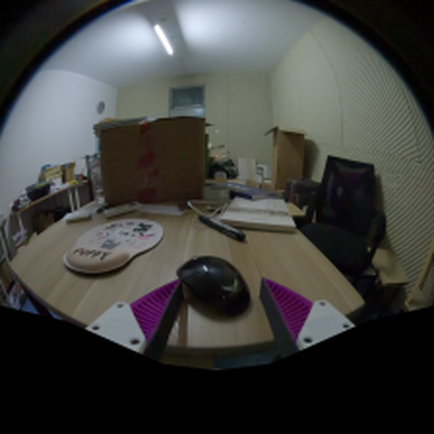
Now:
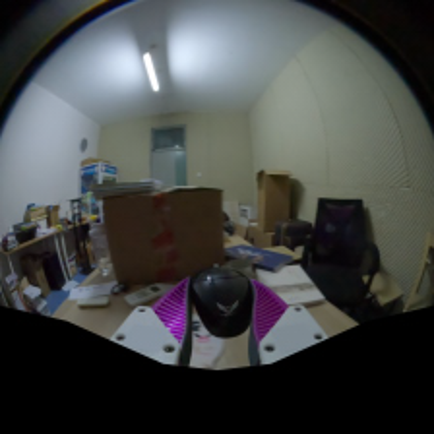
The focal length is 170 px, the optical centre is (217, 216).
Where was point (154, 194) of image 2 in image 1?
[141, 123]
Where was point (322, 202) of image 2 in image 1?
[331, 160]
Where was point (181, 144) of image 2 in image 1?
[200, 102]
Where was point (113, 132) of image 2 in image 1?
[131, 94]
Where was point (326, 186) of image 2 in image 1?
[339, 149]
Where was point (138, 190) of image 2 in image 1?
[130, 122]
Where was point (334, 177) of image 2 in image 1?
[347, 140]
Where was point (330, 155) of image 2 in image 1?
[344, 118]
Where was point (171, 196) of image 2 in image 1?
[155, 123]
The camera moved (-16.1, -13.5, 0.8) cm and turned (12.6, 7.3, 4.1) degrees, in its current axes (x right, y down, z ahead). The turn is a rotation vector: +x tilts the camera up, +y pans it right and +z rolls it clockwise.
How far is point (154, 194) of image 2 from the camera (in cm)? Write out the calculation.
Same point in image 1: (141, 123)
Lens distortion: too large to triangulate
Depth by eye ≈ 51.6 cm
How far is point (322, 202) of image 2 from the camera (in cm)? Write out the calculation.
Same point in image 1: (331, 160)
Lens distortion: too large to triangulate
Depth by eye ≈ 126.4 cm
